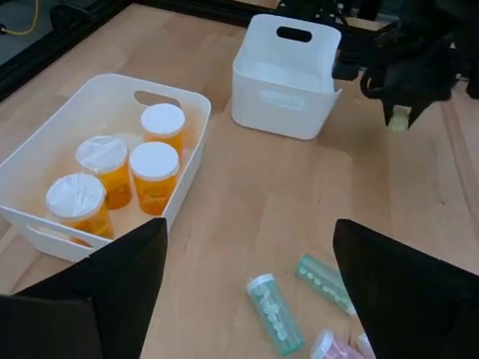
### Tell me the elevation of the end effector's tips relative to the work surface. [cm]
19

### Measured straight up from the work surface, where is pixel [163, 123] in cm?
7

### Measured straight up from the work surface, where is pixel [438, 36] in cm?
16

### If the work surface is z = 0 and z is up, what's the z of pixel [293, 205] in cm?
0

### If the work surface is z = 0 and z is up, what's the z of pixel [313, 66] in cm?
4

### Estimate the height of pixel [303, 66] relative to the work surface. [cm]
3

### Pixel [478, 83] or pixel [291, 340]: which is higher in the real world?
pixel [478, 83]

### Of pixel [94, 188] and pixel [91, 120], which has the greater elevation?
pixel [94, 188]

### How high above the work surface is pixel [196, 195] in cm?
0

